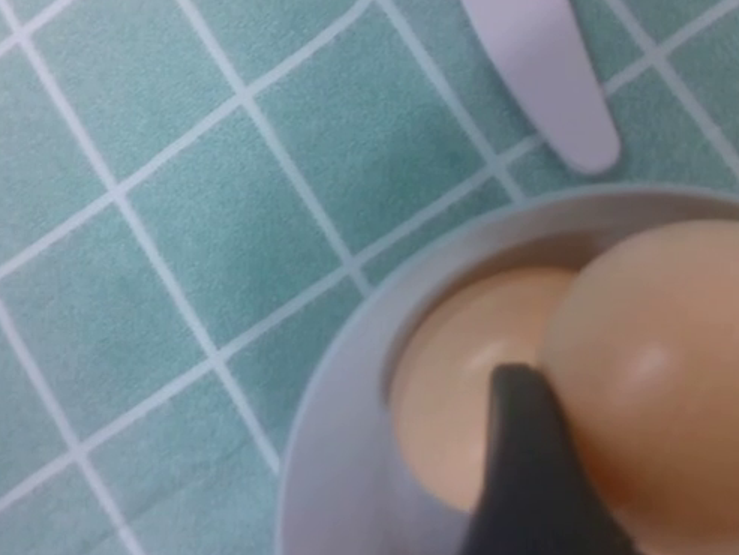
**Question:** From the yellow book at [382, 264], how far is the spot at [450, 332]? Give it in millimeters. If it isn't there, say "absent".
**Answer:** absent

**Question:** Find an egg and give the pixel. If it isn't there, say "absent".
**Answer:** [703, 387]

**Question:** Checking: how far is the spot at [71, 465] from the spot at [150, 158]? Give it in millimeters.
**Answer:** 75

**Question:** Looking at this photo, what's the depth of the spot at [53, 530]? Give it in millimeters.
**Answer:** 217

